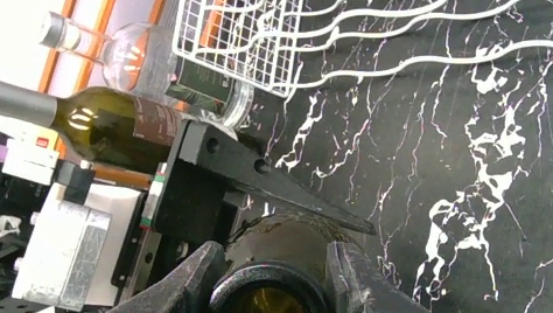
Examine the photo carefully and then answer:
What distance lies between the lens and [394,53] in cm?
48.3

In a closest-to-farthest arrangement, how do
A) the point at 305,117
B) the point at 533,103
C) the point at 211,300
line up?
the point at 211,300
the point at 533,103
the point at 305,117

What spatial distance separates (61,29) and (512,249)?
441 millimetres

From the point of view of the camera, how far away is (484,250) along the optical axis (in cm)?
37.5

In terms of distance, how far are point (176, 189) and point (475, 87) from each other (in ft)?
0.90

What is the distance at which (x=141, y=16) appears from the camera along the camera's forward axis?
80.5cm

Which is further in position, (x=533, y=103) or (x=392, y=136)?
(x=392, y=136)

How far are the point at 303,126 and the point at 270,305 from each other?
1.440 feet

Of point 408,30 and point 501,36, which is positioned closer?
point 501,36

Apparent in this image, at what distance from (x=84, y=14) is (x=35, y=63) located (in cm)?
10.1

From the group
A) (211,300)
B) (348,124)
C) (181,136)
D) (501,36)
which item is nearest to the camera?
(211,300)

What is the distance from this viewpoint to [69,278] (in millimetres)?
211

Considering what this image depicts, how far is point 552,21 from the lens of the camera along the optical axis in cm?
38.0

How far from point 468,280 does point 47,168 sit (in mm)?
305

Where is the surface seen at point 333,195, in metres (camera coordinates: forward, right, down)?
(0.498, 0.056, 0.039)

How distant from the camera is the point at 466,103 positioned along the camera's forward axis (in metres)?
0.42

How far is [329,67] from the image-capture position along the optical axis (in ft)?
1.77

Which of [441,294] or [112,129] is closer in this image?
[441,294]

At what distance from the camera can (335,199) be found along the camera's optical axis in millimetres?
495

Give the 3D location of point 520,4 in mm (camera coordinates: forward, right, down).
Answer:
(401, 196, -121)

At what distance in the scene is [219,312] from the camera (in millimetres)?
112

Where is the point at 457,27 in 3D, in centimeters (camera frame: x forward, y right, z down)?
(43.9, 15.8, -11.1)

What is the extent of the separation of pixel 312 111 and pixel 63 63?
0.36 meters
